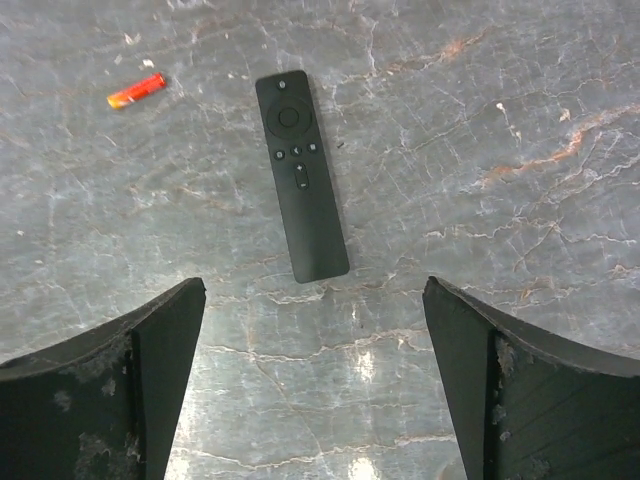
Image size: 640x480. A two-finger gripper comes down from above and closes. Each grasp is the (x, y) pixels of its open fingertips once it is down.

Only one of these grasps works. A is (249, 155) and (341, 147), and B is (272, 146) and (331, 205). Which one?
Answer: A

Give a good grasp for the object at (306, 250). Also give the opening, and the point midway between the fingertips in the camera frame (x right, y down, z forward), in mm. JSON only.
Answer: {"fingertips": [[260, 184], [343, 167]], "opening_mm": 61, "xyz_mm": [-12, -47, 282]}

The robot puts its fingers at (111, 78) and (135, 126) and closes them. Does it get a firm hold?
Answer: Yes

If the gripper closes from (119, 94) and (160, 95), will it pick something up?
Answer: No

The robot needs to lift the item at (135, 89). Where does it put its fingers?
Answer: [[132, 77], [147, 112]]

